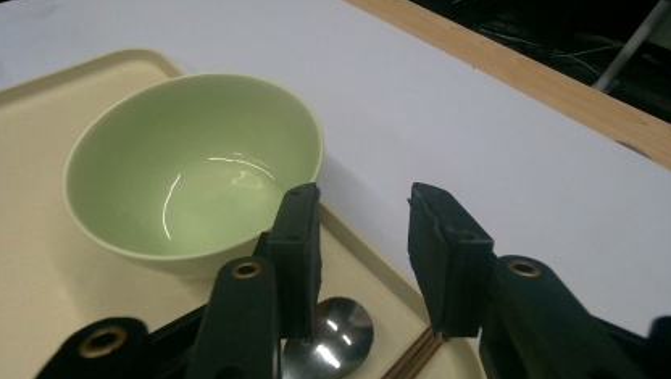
Of the metal spoon at (333, 336) and the beige tray at (34, 270), the one nearer the lens is the metal spoon.
In this image, the depth of the pale green bowl at (194, 166) is roughly 23.2 centimeters.
Pixel (586, 83) is at a depth of 141.1 centimeters.
The depth of pixel (660, 99) is 138.5 centimeters.
Of pixel (594, 163) and pixel (649, 91), the lower depth value goes to pixel (594, 163).
The camera sees pixel (228, 116) at a depth of 22.2 centimeters.
